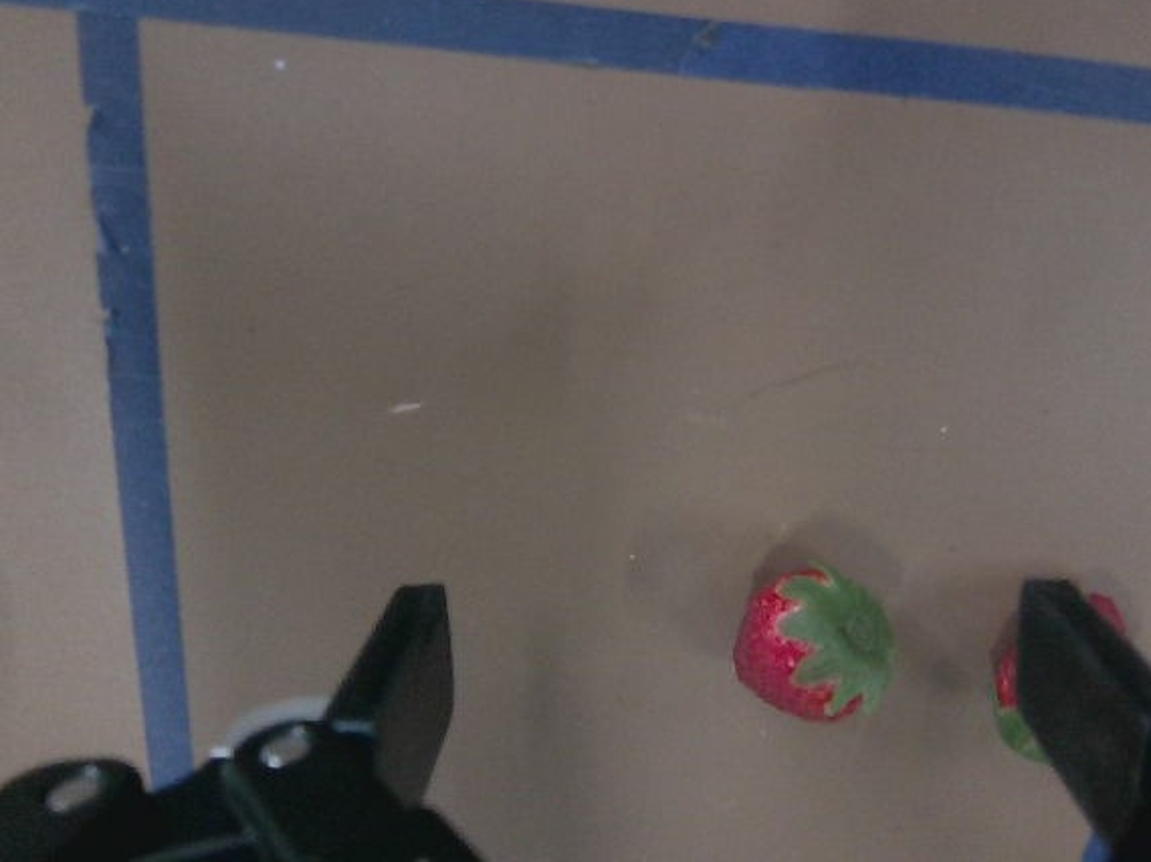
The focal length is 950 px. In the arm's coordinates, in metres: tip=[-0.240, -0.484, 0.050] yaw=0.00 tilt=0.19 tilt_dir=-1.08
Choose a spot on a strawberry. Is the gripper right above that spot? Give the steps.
Strawberry: pixel (814, 640)
Spot straight below the gripper: (703, 485)
Error right in the image ≈ 0.019 m
Error up in the image ≈ -0.022 m
Image right, in the arm's axes = (cos(yaw), sin(yaw)) = (cos(0.00), sin(0.00)) = (1.000, 0.000)
Image up, in the arm's axes = (-sin(yaw), cos(yaw)) = (0.000, 1.000)
Move = error right × image right + error up × image up = 0.019 × (1.000, 0.000) + (-0.022) × (0.000, 1.000) = (0.019, -0.022) m
Goal = tip + move = (-0.240, -0.484) + (0.019, -0.022) = (-0.221, -0.506) m
Length of the move = √(0.019² + (-0.022)²) = 0.029 m
Lined up (within 0.02 m)? 0.029 ≥ 0.02, so no
